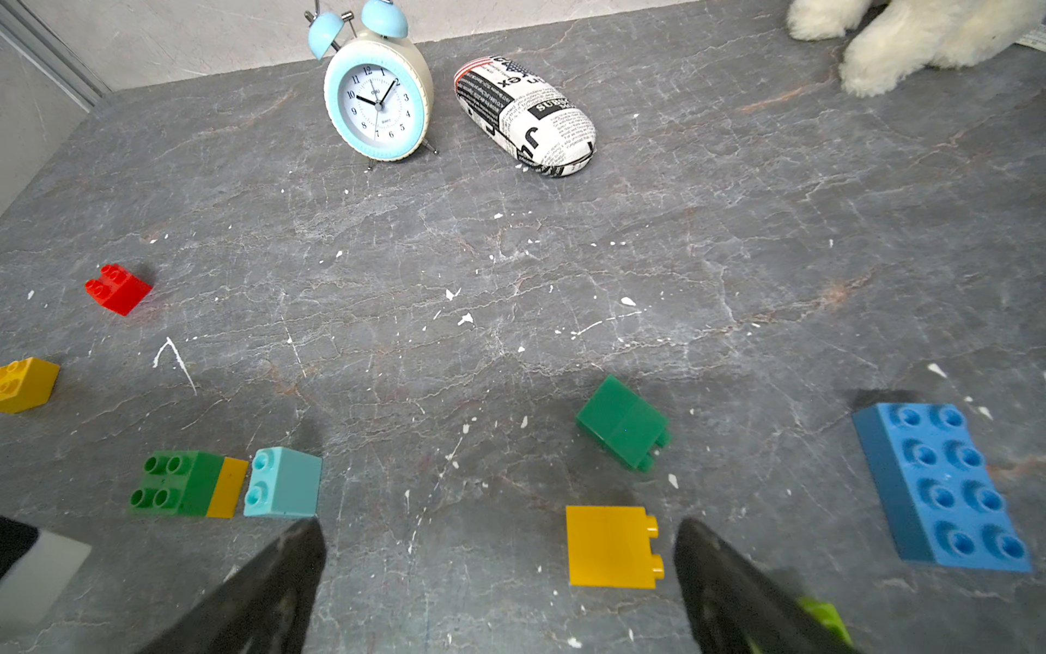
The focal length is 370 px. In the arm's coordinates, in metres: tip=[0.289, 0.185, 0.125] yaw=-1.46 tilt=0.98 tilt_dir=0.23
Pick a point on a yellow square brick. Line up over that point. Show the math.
Yellow square brick: pixel (611, 546)
Where the gripper would land: (542, 542)
Offset right in the picture ≈ 0.034 m
Offset up in the picture ≈ -0.002 m
Picture right, in the arm's axes = (cos(yaw), sin(yaw)) = (cos(-1.46), sin(-1.46)) = (0.111, -0.994)
Picture up, in the arm's axes = (-sin(yaw), cos(yaw)) = (0.994, 0.111)
Move = offset right * picture right + offset up * picture up = 0.034 * (0.111, -0.994) + (-0.002) * (0.994, 0.111) = (0.002, -0.034) m
New position = tip + move = (0.289, 0.185) + (0.002, -0.034) = (0.291, 0.151) m
Distance to move = sqrt(0.002^2 + (-0.034)^2) = 0.034 m
Lined up to begin with (within 0.02 m)? 0.034 >= 0.02, so no
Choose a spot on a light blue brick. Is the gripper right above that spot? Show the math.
Light blue brick: pixel (284, 480)
Where the gripper would land: (542, 542)
Offset right in the picture ≈ -0.135 m
Offset up in the picture ≈ 0.025 m
Picture right, in the arm's axes = (cos(yaw), sin(yaw)) = (cos(-1.46), sin(-1.46)) = (0.111, -0.994)
Picture up, in the arm's axes = (-sin(yaw), cos(yaw)) = (0.994, 0.111)
Move = offset right * picture right + offset up * picture up = -0.135 * (0.111, -0.994) + 0.025 * (0.994, 0.111) = (0.010, 0.137) m
New position = tip + move = (0.289, 0.185) + (0.010, 0.137) = (0.299, 0.322) m
Distance to move = sqrt(0.010^2 + 0.137^2) = 0.137 m
Lined up (within 0.02 m)? 0.137 >= 0.02, so no
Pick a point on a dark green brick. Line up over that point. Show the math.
Dark green brick: pixel (622, 421)
Where the gripper would land: (542, 542)
Offset right in the picture ≈ 0.047 m
Offset up in the picture ≈ 0.054 m
Picture right, in the arm's axes = (cos(yaw), sin(yaw)) = (cos(-1.46), sin(-1.46)) = (0.111, -0.994)
Picture up, in the arm's axes = (-sin(yaw), cos(yaw)) = (0.994, 0.111)
Move = offset right * picture right + offset up * picture up = 0.047 * (0.111, -0.994) + 0.054 * (0.994, 0.111) = (0.059, -0.041) m
New position = tip + move = (0.289, 0.185) + (0.059, -0.041) = (0.348, 0.144) m
Distance to move = sqrt(0.059^2 + (-0.041)^2) = 0.072 m
Lined up to begin with (within 0.02 m)? 0.072 >= 0.02, so no
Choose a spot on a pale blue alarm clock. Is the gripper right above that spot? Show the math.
Pale blue alarm clock: pixel (377, 94)
Where the gripper would land: (542, 542)
Offset right in the picture ≈ -0.116 m
Offset up in the picture ≈ 0.296 m
Picture right, in the arm's axes = (cos(yaw), sin(yaw)) = (cos(-1.46), sin(-1.46)) = (0.111, -0.994)
Picture up, in the arm's axes = (-sin(yaw), cos(yaw)) = (0.994, 0.111)
Move = offset right * picture right + offset up * picture up = -0.116 * (0.111, -0.994) + 0.296 * (0.994, 0.111) = (0.281, 0.148) m
New position = tip + move = (0.289, 0.185) + (0.281, 0.148) = (0.570, 0.333) m
Distance to move = sqrt(0.281^2 + 0.148^2) = 0.318 m
Lined up (within 0.02 m)? 0.318 >= 0.02, so no
